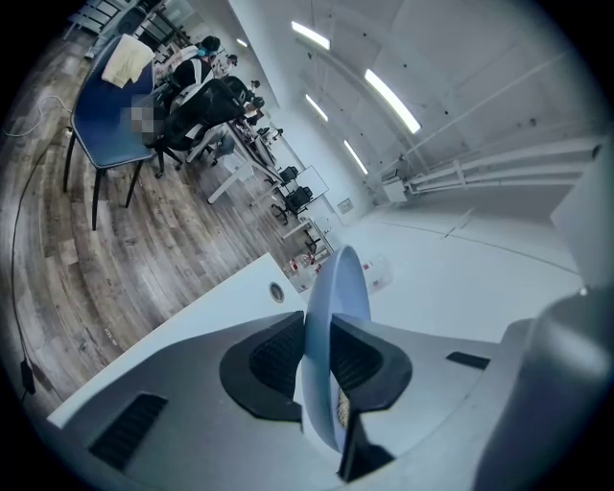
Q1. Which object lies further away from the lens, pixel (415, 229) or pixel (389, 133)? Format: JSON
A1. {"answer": "pixel (389, 133)"}

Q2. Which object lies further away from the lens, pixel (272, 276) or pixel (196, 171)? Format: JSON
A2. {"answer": "pixel (196, 171)"}

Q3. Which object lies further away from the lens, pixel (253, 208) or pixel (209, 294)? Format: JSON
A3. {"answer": "pixel (253, 208)"}

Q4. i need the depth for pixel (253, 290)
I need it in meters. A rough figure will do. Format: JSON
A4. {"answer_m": 0.3}

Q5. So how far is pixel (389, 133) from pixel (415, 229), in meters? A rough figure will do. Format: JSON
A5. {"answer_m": 2.5}

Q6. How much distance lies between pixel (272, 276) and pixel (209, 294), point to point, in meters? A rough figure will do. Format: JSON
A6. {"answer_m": 0.2}

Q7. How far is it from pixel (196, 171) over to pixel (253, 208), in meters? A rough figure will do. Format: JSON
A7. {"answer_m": 1.2}

